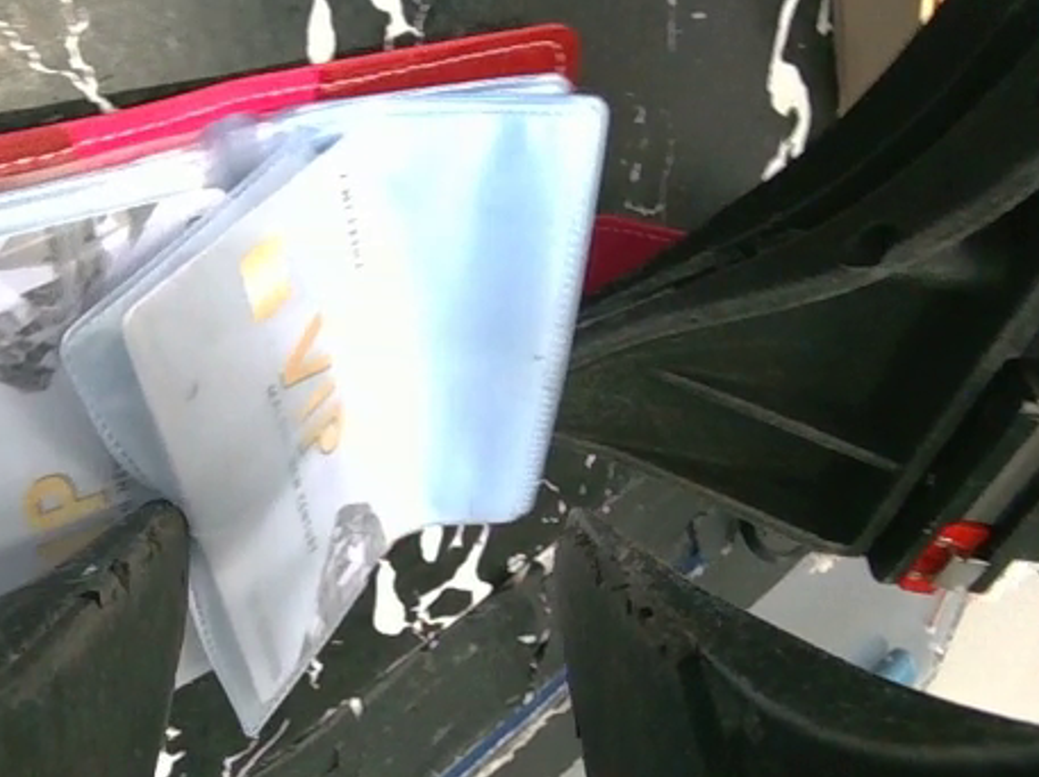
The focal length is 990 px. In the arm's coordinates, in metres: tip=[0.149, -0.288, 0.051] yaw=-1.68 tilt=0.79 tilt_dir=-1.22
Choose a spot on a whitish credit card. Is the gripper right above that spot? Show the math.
Whitish credit card: at (269, 450)
Where the gripper would land: (282, 457)
Offset right in the image ≈ -0.002 m
Offset up in the image ≈ 0.003 m
Image right, in the arm's axes = (cos(yaw), sin(yaw)) = (cos(-1.68), sin(-1.68)) = (-0.109, -0.994)
Image up, in the arm's axes = (-sin(yaw), cos(yaw)) = (0.994, -0.109)
Move = offset right × image right + offset up × image up = -0.002 × (-0.109, -0.994) + 0.003 × (0.994, -0.109) = (0.003, 0.002) m
Target = tip + move = (0.149, -0.288) + (0.003, 0.002) = (0.152, -0.286) m
Distance to move = √(0.003² + 0.002²) = 0.004 m
Lined up (within 0.02 m)? 0.004 < 0.02, so yes
